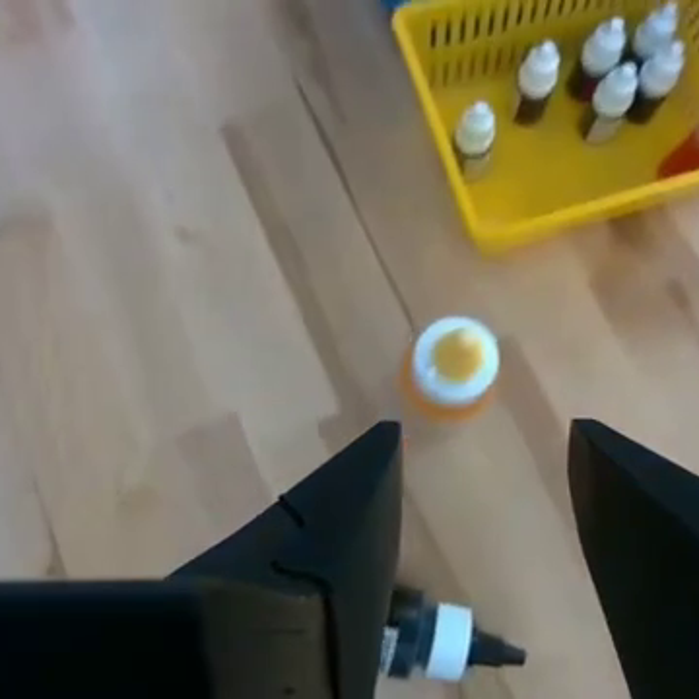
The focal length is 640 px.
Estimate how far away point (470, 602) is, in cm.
27.1
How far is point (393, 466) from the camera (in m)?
0.09
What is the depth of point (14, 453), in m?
0.27
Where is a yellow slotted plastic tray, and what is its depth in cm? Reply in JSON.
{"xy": [562, 183], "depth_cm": 31.8}
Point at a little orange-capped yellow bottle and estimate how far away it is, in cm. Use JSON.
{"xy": [453, 356], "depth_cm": 19.2}
